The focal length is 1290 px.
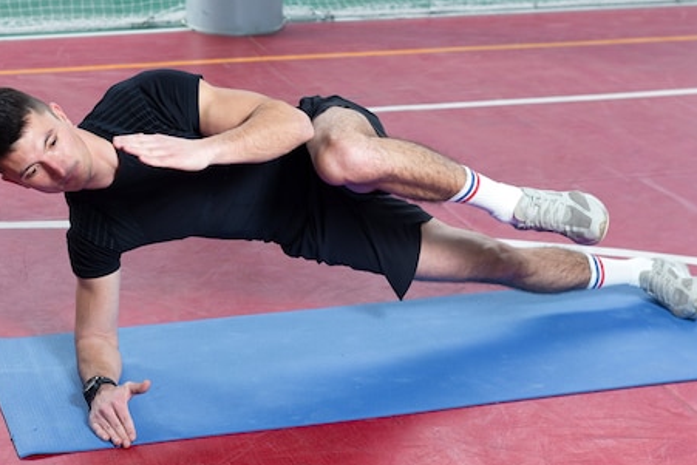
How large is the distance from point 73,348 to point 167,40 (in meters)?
4.91

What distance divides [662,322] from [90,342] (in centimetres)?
215

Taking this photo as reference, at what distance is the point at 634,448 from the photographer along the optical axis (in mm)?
4053

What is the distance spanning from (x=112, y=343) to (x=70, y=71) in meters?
4.37

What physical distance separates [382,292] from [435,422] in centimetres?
112

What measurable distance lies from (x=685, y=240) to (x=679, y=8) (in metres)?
5.23

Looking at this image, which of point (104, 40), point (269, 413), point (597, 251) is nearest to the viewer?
point (269, 413)

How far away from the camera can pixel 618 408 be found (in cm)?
429

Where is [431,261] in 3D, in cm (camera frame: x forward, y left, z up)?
(455, -30, -10)

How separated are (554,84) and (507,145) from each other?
54.9 inches

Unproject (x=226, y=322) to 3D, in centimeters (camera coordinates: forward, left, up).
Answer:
(489, 47, -34)

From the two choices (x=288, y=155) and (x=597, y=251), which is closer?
(x=288, y=155)

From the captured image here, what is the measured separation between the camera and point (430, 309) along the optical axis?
502 cm

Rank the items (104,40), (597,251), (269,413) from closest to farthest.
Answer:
(269,413), (597,251), (104,40)

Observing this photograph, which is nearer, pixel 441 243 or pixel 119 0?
pixel 441 243

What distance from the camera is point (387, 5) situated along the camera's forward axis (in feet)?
34.1

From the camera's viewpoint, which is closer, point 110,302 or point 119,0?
point 110,302

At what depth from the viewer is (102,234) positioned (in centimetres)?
414

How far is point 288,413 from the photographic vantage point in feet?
13.8

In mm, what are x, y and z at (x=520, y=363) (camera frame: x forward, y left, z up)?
(4580, -611, -468)

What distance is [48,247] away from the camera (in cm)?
563

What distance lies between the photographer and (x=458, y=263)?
4.59 m

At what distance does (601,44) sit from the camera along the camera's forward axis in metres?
9.30
